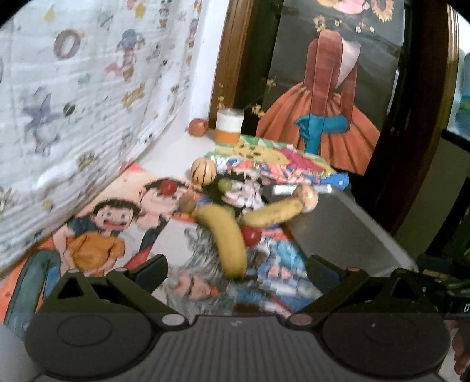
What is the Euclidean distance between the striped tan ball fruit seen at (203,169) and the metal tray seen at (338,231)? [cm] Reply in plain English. Roughly 27.2 cm.
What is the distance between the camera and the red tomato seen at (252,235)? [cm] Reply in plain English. Approximately 28.1 cm.
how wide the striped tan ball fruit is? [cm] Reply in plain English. About 5.0 cm across.
